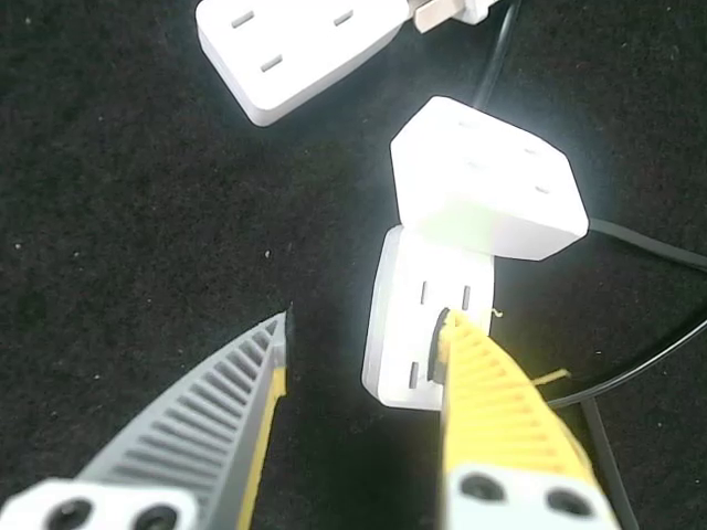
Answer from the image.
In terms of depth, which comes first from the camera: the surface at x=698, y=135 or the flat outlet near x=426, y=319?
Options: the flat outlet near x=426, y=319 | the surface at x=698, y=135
the flat outlet near x=426, y=319
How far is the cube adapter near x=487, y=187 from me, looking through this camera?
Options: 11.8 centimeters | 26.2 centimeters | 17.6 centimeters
11.8 centimeters
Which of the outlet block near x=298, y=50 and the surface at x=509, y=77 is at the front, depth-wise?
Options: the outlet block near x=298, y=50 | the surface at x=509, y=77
the outlet block near x=298, y=50
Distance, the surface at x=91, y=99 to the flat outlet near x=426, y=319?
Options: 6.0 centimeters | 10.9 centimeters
10.9 centimeters
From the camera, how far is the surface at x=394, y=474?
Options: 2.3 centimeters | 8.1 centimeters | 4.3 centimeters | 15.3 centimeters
15.3 centimeters
